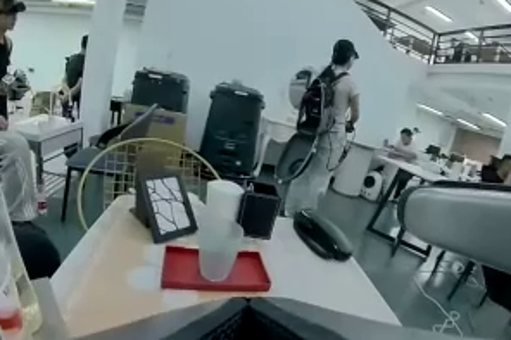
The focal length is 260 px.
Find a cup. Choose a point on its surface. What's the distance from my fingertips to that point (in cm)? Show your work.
Where the fingertips would meet: at (262, 293), depth ≈ 11.0 cm
Cup: at (216, 237), depth ≈ 44.4 cm
Ahead = object depth − fingertip depth = 44.4 − 11.0 = 33.4 cm
Right of the fingertips ≈ -5.7 cm
Down from the fingertips ≈ 5.8 cm
Total distance = √(ahead² + right² + down²) = √(33.4² + (-5.7)² + 5.8²) = 34.4 cm
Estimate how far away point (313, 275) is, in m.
0.520
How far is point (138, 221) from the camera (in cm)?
57.5
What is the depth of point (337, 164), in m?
2.100
